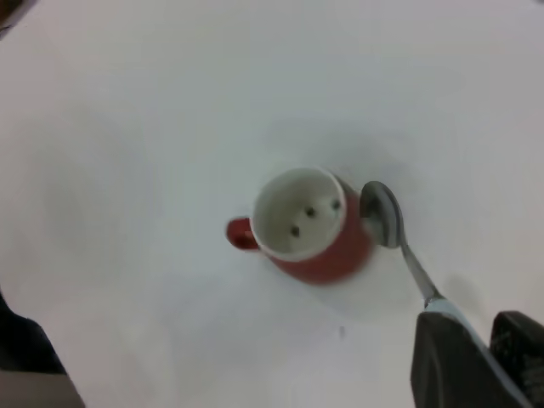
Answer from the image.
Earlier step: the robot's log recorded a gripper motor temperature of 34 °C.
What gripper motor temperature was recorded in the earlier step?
34 °C
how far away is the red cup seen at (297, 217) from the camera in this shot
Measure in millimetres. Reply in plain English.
Along the camera's viewing axis, the red cup seen at (297, 217) is 411 millimeters out.
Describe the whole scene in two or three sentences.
A red cup with a pale interior and a red handle sits on a white surface, with a few small dark spots visible inside it. A metal spoon reaches in from the lower right, where the black gripper is, and its bowl is beside the cup. Other dark objects are partly visible at the left edge and in the top left corner.
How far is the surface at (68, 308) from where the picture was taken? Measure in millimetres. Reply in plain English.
The distance between the lens and the surface at (68, 308) is 563 millimeters.
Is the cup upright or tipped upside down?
Upright
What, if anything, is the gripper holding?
The gripper is holding a metal spoon by its handle.
